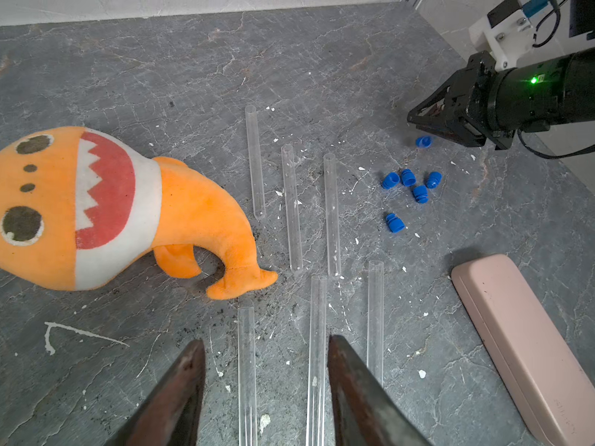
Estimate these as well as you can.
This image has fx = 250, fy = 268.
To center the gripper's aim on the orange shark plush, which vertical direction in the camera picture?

up

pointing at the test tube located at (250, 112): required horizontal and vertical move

left: 0.8in and up: 1.9in

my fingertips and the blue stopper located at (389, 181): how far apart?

11.3in

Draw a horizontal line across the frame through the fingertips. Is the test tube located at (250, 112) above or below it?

above

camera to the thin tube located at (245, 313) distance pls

9.4in

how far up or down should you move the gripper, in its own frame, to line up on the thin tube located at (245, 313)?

down: 3.9in

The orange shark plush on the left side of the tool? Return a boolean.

true

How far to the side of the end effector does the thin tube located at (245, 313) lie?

left: 0.8in

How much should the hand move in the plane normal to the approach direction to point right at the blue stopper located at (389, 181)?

right: 6.2in and down: 0.9in

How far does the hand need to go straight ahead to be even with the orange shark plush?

3.4in

